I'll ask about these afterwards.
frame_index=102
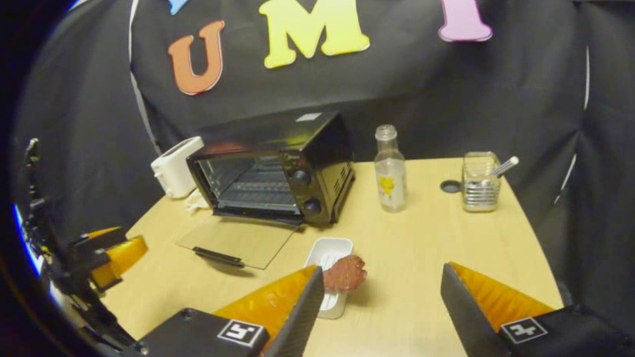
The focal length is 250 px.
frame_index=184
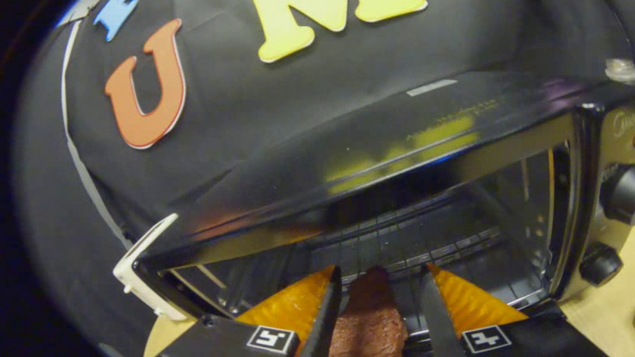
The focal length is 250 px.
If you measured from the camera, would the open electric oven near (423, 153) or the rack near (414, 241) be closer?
The open electric oven.
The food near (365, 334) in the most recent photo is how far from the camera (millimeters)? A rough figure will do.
151mm.
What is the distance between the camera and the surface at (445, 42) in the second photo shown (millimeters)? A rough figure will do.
355mm.
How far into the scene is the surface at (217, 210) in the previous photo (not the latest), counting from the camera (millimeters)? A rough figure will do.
612mm.
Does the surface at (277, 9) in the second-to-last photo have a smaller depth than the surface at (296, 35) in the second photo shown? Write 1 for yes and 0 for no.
0
